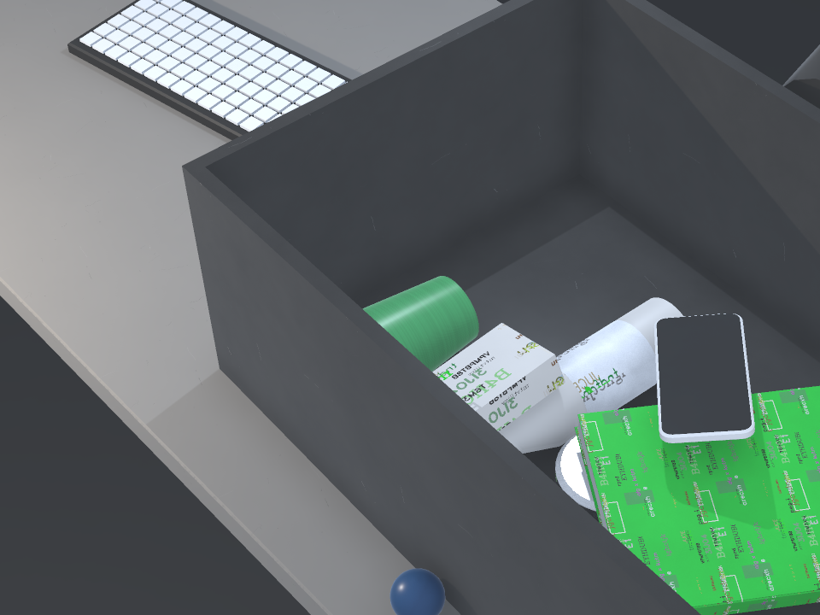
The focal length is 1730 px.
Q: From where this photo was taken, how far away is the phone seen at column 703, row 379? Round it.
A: 4 feet.
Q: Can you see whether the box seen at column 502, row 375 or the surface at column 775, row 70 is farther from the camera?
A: The surface at column 775, row 70.
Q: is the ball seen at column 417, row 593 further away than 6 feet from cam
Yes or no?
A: No.
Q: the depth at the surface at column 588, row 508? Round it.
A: 4 feet.
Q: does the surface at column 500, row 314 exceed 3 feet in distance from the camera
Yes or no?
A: Yes.
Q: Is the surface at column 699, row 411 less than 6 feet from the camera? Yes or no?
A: Yes.
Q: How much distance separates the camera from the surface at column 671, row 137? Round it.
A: 5 feet.
